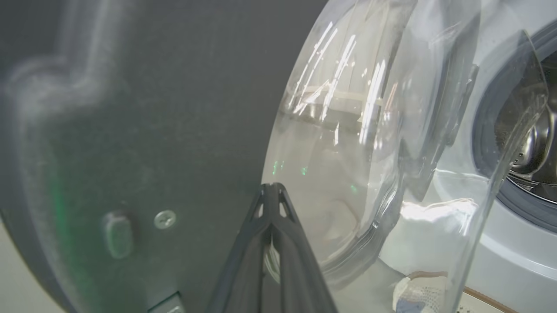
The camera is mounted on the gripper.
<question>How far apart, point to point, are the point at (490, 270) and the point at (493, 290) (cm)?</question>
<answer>3.9 cm.</answer>
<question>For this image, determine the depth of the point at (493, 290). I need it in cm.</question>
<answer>36.3 cm.</answer>
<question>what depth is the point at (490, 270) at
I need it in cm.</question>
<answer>36.2 cm.</answer>
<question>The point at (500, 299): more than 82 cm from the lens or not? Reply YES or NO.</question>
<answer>NO.</answer>
